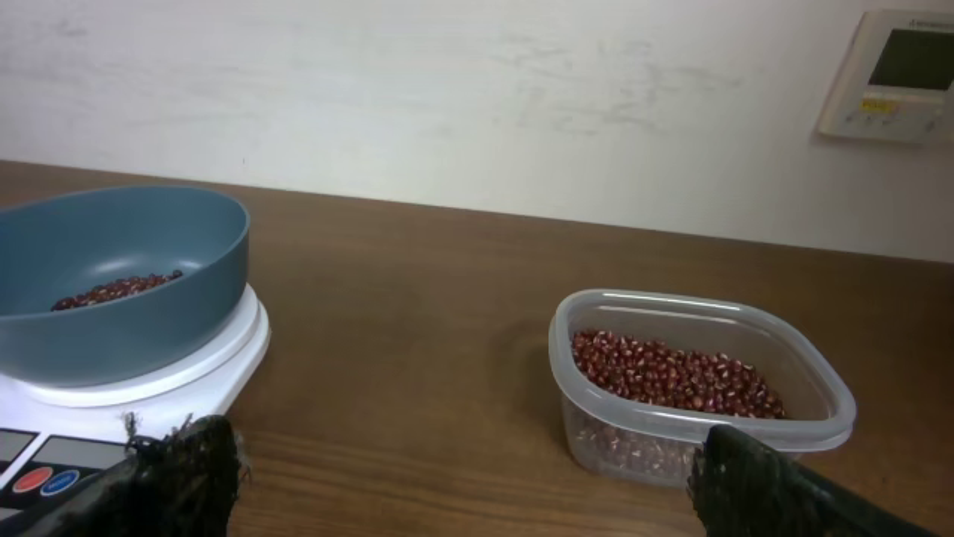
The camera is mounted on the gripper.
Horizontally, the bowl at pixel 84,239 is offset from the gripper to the left.
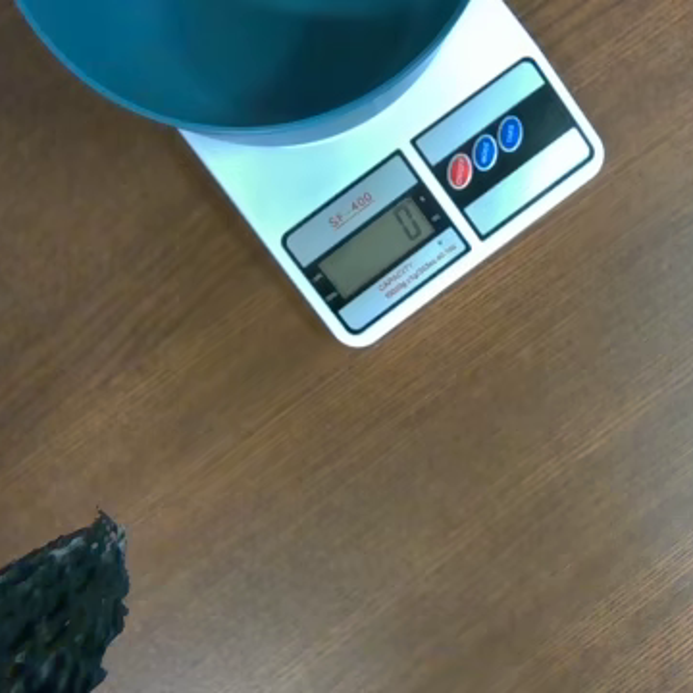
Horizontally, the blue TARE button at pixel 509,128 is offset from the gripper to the right.
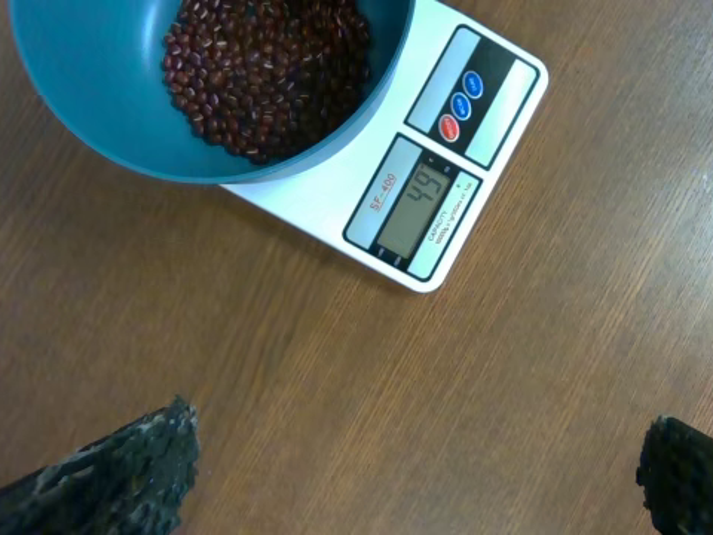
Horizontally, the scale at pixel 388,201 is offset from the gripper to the left.
